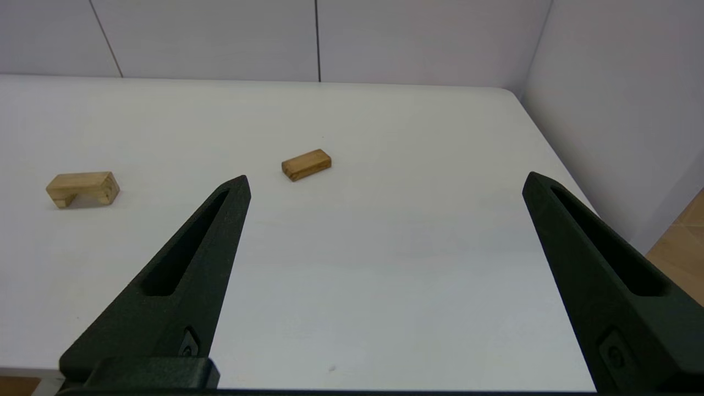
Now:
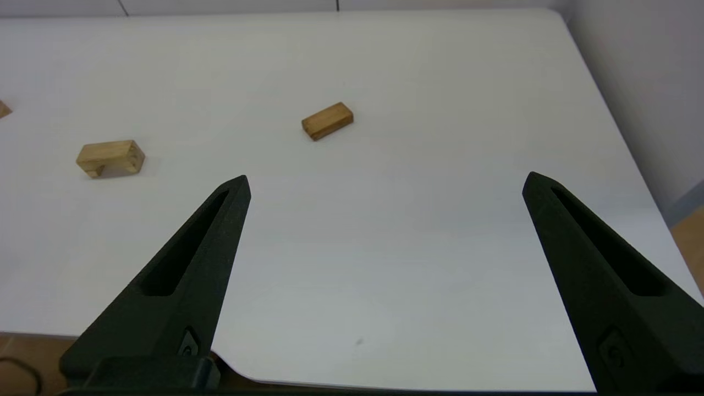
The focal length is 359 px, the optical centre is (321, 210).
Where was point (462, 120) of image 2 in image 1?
[435, 167]
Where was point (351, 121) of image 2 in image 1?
[329, 165]
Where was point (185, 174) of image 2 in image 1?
[159, 208]
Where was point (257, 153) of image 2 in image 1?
hidden
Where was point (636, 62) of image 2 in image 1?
[586, 119]
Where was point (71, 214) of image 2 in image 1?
[33, 243]
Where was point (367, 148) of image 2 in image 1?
[344, 190]
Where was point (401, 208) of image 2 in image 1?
[378, 246]
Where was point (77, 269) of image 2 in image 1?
[29, 298]
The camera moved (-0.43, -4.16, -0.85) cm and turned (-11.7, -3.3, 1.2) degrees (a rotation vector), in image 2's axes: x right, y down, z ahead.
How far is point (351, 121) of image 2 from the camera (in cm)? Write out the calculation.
Match in image 1: (329, 165)
Lens distortion: small
With the camera's turn undone = (329, 165) rotated by (11.7, 3.3, -1.2) degrees = (349, 87)
Disparity in y = 87 − 121 = -34 px
Pixels from centre = 87 − 210 = -123 px
Depth = (focal length × move down − pixels from centre × move ahead) ÷ disparity = (359 × (-4.16) − (-123) × (-0.85)) ÷ (-34) = (-1493.44 − 104.55) ÷ (-34) = -1597.99 ÷ (-34) = 47.0 cm
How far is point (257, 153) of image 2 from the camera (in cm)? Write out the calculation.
Match in image 1: hidden, so can't triangulate
Depth by eye ≈ 45.9 cm
